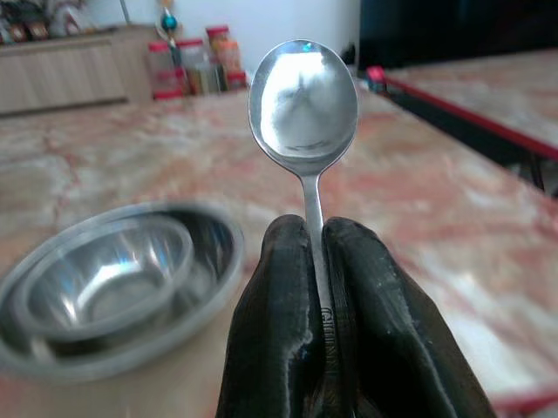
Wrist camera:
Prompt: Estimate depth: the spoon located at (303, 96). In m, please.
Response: 0.130 m

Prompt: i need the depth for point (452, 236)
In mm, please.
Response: 316 mm

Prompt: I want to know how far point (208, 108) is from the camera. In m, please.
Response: 0.832 m

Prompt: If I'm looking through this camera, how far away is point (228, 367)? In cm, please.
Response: 5.9 cm

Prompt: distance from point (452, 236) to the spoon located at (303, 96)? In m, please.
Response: 0.245 m

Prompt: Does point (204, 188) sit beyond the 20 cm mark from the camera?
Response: yes

